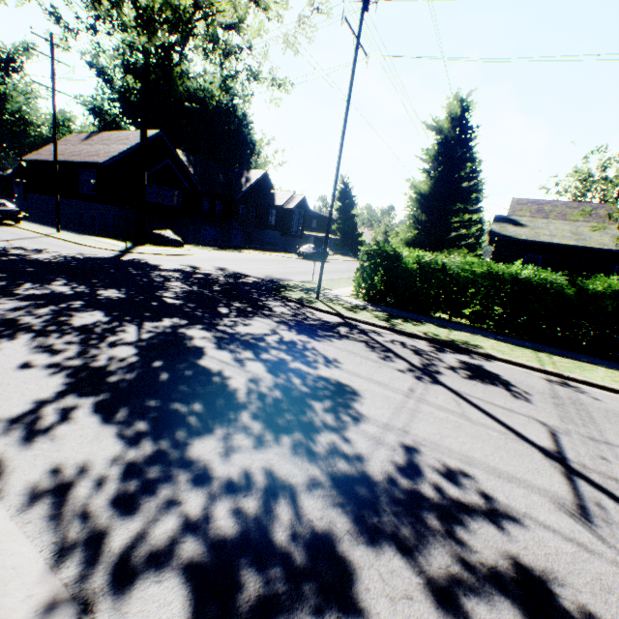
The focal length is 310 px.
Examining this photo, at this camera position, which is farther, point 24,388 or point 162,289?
point 162,289

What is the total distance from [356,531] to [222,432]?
1.82m

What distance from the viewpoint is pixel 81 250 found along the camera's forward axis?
15766 millimetres

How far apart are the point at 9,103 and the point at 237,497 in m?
93.8

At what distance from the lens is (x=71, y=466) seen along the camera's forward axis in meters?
2.89

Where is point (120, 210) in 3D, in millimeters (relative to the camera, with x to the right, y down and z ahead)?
(-10806, -5666, 17688)

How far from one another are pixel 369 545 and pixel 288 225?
4204 centimetres

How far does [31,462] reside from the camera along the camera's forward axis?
9.41ft

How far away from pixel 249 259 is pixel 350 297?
12697mm

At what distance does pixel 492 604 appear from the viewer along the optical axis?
89.3 inches

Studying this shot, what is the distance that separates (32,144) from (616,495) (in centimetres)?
10493

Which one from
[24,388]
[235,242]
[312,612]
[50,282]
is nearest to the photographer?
[312,612]

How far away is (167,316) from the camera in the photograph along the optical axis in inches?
300

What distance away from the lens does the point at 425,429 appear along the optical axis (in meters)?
4.41

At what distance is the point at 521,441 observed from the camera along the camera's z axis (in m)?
4.50

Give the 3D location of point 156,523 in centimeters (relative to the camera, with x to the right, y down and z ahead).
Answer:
(-123, 172, 248)

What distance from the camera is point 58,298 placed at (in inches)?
306

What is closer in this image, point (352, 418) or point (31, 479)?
point (31, 479)

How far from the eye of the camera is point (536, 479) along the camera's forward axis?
3.73 metres

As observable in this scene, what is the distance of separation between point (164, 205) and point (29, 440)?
108ft

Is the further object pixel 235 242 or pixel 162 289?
pixel 235 242

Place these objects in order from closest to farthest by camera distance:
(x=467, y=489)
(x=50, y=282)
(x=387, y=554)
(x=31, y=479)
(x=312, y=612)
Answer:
(x=312, y=612), (x=387, y=554), (x=31, y=479), (x=467, y=489), (x=50, y=282)

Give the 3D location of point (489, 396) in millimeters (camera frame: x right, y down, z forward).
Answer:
(3445, 1653, 5910)
